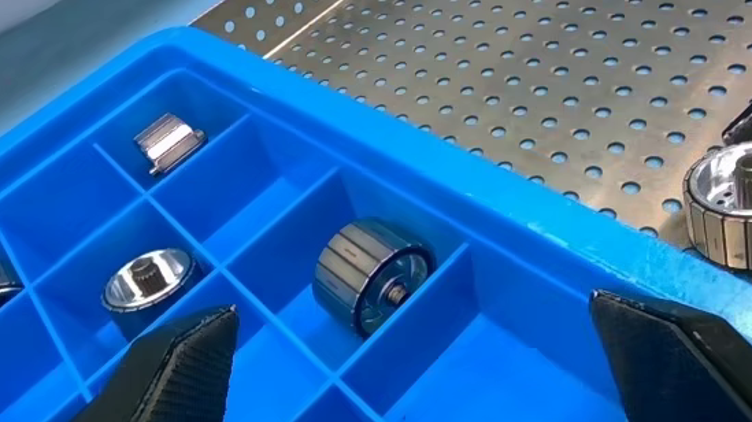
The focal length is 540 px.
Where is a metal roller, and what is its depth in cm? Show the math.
Position in the image: (743, 187)
Endpoints: (741, 144), (741, 269)
Size in the image = 269 − 144 = 125 px
Real size ≈ 4.0 cm
Depth = focal length × real size / size in the image = 540 × 4.0 / 125 = 17.3 cm
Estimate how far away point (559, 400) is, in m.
0.15
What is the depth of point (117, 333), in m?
0.21
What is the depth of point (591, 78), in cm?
25.6
